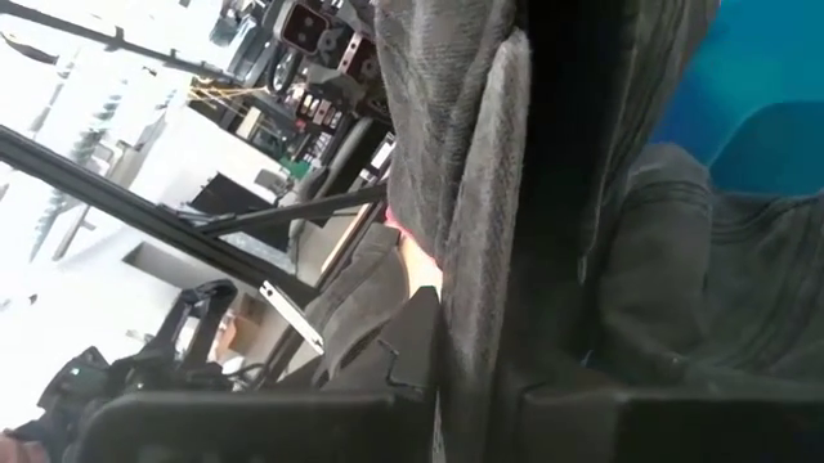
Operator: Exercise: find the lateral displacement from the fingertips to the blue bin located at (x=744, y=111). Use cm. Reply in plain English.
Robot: The sideways correction needed to align the end effector with the blue bin located at (x=744, y=111) is 18.3 cm to the right.
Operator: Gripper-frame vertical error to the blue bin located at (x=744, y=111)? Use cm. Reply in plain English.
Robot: The TCP, moving up or down in the gripper's own frame to center on the blue bin located at (x=744, y=111), needs to go 3.9 cm up.
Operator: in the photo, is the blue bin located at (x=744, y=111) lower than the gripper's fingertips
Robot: No.
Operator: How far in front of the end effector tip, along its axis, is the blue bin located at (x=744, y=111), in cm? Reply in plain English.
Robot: The blue bin located at (x=744, y=111) lies ahead of the gripper tips, along the gripper axis, by 15.2 cm.
